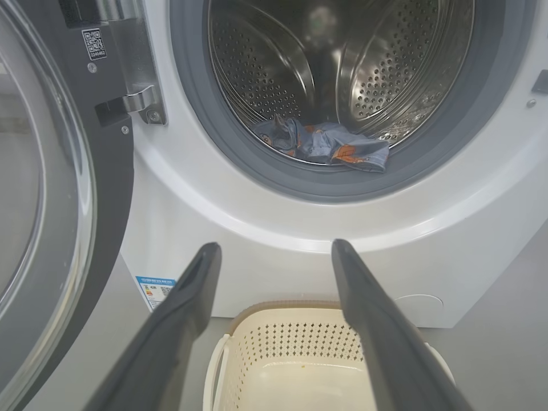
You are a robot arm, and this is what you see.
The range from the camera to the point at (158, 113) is 28.4 centimetres.
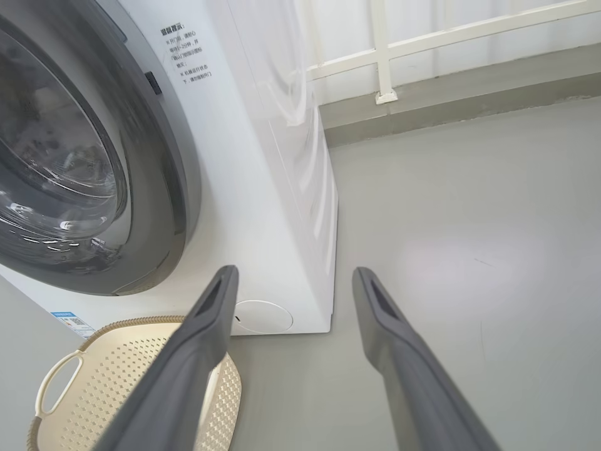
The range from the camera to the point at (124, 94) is 24.0 centimetres.
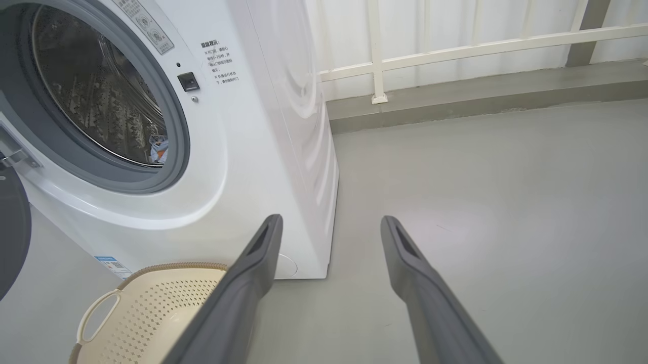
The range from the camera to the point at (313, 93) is 55.6 centimetres.
